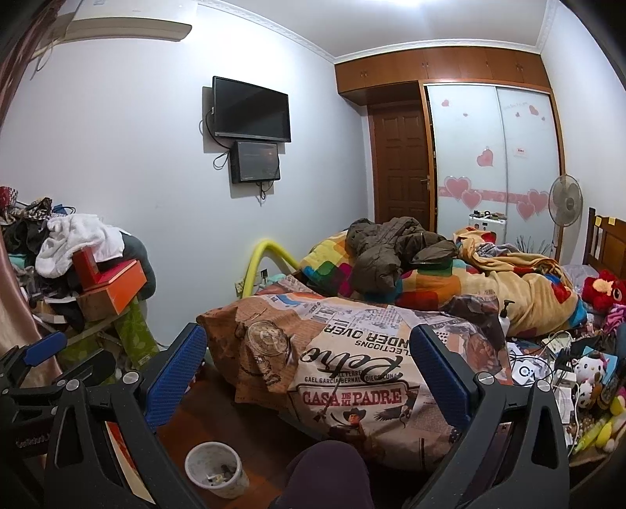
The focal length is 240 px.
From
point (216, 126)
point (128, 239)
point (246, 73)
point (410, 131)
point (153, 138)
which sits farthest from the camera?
point (410, 131)

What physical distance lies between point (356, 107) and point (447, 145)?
1.443 metres

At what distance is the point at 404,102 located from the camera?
8.169ft

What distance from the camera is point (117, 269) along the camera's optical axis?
25.08 inches

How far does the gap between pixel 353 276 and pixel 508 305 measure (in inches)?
23.36

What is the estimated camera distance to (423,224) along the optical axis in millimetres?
2870

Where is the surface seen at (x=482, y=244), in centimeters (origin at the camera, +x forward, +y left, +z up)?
(92.6, -85.2, 7.2)

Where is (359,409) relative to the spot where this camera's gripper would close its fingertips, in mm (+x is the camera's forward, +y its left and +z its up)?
(359, -129, -325)

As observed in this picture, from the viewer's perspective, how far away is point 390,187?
3027 millimetres

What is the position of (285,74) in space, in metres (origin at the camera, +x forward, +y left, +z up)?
(1.680, 0.175, 1.642)

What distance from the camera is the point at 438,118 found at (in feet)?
6.096

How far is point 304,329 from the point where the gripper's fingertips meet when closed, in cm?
63.1

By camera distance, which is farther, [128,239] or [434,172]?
[434,172]

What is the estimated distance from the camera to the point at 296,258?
83.65 inches

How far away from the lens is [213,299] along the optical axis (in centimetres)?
148.6

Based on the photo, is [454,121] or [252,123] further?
[454,121]

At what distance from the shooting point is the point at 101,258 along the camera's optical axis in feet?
2.007

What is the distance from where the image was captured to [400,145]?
2.747m

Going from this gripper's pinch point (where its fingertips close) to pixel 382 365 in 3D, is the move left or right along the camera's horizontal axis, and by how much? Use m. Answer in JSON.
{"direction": "right", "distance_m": 0.190}

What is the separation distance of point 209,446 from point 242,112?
176.8 centimetres

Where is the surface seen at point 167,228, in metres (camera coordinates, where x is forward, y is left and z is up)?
(1.182, 0.765, 0.173)

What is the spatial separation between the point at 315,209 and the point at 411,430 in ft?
6.736

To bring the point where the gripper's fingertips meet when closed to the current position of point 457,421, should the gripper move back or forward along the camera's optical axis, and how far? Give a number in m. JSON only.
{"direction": "back", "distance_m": 0.065}

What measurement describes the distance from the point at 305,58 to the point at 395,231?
2153 mm

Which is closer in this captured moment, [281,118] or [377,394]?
[377,394]

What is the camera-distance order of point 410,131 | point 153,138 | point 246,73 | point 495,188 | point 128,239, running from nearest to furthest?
point 128,239 → point 153,138 → point 246,73 → point 495,188 → point 410,131

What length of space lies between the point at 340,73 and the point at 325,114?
2.409 ft
